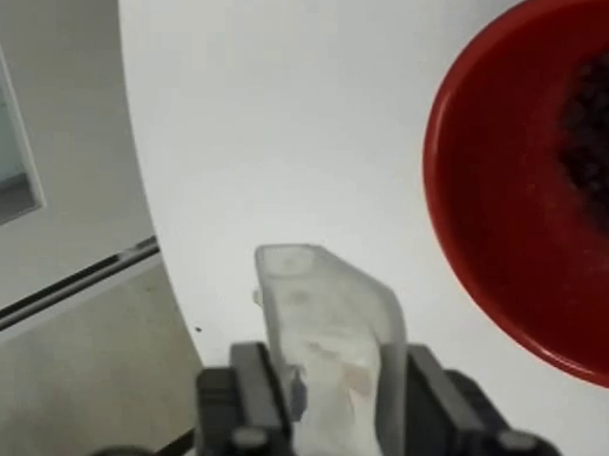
How far is point (586, 54) to point (12, 157)? Answer in centimetres. Round it.
Answer: 143 centimeters
Given point (12, 157) and the round red bowl at (492, 197), return the one farther from the camera.
Answer: Point (12, 157)
For this image, determine the depth of point (7, 117). Answer in centimetres. Round it.
Answer: 160 centimeters
Depth estimate for point (399, 361), please. Answer in centimetres. Round it.
Answer: 17 centimeters
Less than 18 centimeters from the camera: is that where point (586, 54) is? Return a boolean.
Answer: False
Point (147, 388) nearer to the lens than point (560, 107)? Return a boolean.
Answer: False
What's the z-distance of point (582, 201) from the camera? Answer in centimetres. Round it.
Answer: 41 centimeters
Based on this photo, what's the distance between point (7, 117) and the round red bowl at (492, 197)? Answer in centimetres. Round it.
Answer: 137 centimeters
